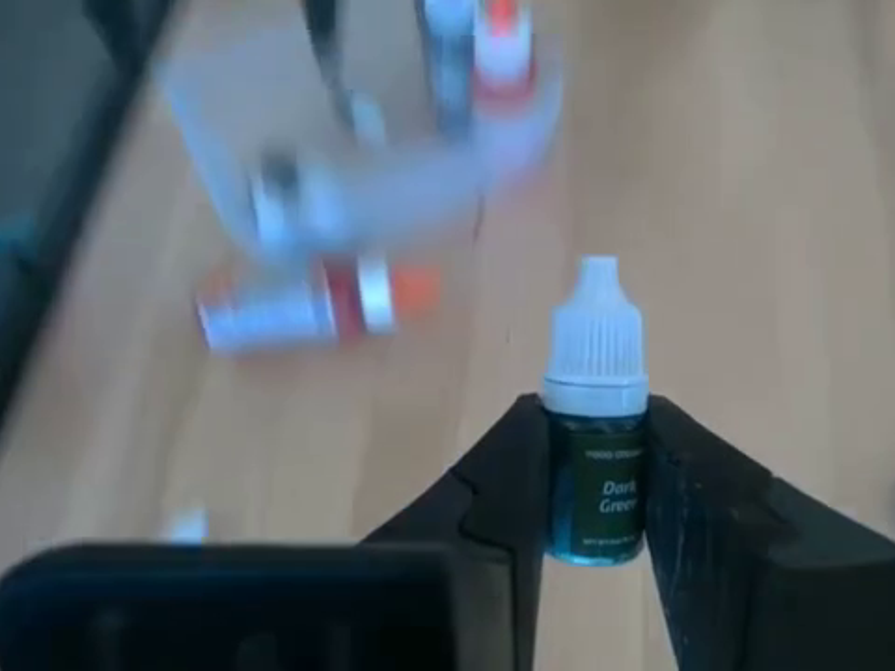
the small dark food coloring bottle at x=593, y=383 len: 5 cm.
the small dark food coloring bottle at x=593, y=383 distance to camera: 10 cm.
